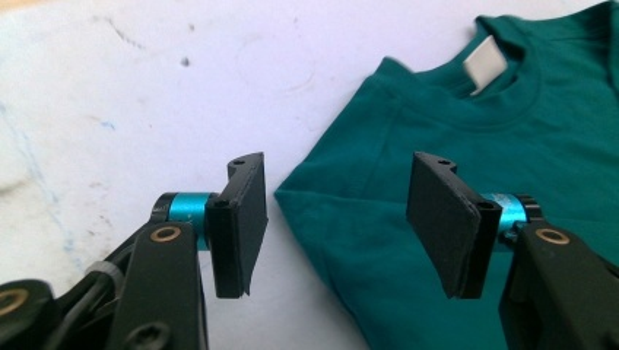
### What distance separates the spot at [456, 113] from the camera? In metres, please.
About 0.187 m.

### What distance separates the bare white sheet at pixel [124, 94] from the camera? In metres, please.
About 0.171 m.

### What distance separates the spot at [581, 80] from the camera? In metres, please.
About 0.222 m.

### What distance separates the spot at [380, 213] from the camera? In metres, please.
About 0.147 m.

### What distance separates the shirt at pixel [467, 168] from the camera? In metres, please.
About 0.168 m.

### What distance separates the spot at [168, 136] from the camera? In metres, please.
About 0.161 m.

